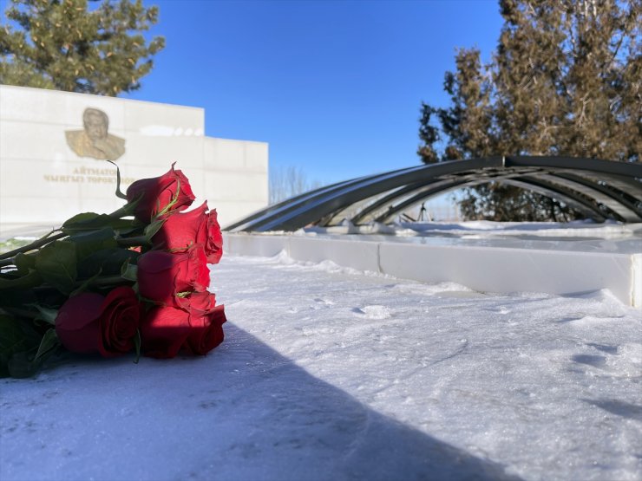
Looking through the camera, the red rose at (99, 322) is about thirty-seven centimetres away.
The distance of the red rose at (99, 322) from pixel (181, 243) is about eight centimetres.
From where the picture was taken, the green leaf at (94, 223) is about forty-one centimetres away.
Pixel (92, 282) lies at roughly thirty-nine centimetres from the camera.
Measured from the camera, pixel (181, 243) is forty centimetres away.
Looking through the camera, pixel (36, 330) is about forty centimetres away.
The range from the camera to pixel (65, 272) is thirty-eight centimetres.
